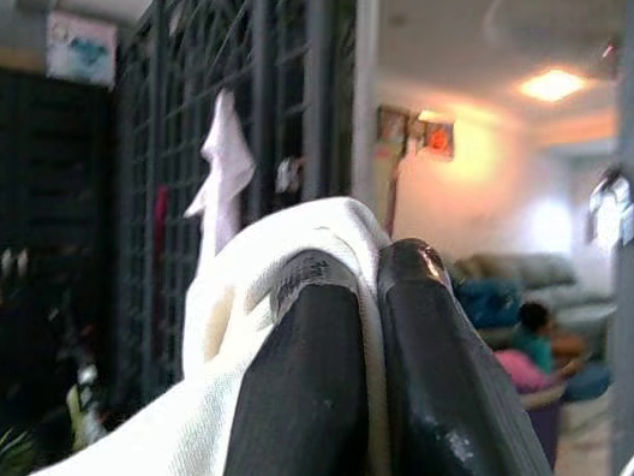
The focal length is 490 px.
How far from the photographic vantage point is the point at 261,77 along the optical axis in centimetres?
119.6

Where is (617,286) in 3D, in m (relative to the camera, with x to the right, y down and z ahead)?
(0.359, 0.058, 0.575)

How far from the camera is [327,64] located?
1.144 metres

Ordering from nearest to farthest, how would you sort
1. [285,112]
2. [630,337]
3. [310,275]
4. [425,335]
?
1. [425,335]
2. [310,275]
3. [630,337]
4. [285,112]

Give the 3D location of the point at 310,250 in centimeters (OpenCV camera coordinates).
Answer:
(-0.1, 0.3, 10.3)

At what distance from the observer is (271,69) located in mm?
1211

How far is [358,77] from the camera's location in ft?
3.891

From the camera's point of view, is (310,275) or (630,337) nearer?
(310,275)

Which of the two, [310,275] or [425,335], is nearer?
[425,335]

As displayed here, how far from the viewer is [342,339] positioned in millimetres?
68

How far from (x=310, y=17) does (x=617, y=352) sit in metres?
0.957

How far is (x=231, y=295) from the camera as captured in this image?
0.389 ft

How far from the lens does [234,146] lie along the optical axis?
3.795ft

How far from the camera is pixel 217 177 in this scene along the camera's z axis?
3.731ft

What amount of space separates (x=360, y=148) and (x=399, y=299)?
1104 mm

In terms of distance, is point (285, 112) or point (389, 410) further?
point (285, 112)

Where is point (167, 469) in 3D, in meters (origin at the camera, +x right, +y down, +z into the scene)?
(-0.024, 0.037, 0.078)

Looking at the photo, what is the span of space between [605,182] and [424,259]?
621mm

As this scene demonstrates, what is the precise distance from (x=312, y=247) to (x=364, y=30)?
4.021ft

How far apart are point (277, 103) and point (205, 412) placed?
1.183 m

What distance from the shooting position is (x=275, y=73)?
1215mm

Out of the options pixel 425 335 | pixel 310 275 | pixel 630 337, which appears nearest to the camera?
pixel 425 335
